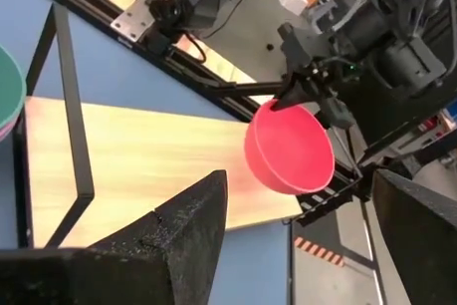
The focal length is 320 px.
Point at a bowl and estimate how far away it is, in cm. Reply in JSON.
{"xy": [291, 147], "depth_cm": 53.5}
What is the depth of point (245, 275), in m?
0.47
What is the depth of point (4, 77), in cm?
31.2
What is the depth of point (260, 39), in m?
3.26
